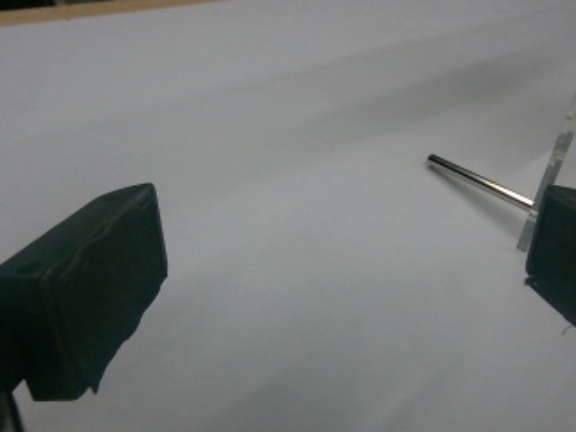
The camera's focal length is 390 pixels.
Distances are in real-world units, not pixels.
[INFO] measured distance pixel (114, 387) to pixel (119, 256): 68 mm
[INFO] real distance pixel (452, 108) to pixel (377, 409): 209 mm
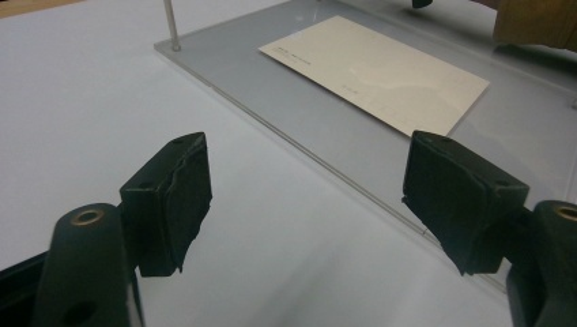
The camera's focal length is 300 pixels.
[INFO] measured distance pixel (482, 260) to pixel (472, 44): 359 mm
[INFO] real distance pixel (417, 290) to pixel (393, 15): 357 mm
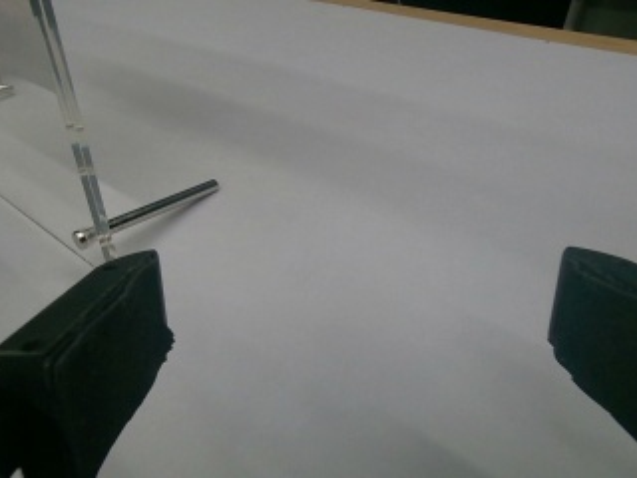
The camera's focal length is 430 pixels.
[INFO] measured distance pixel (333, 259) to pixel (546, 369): 84 mm
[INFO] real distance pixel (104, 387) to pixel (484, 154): 214 mm
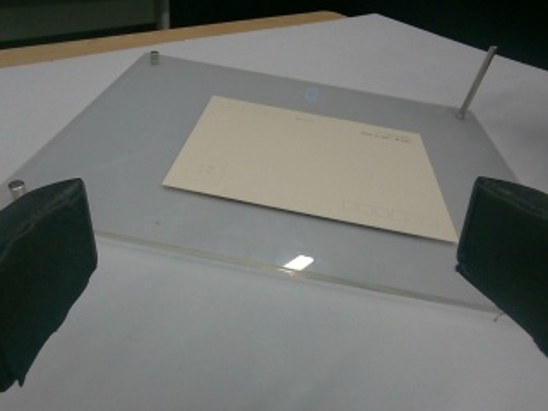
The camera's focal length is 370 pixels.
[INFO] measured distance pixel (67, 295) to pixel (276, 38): 483 mm
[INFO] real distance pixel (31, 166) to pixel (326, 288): 191 mm
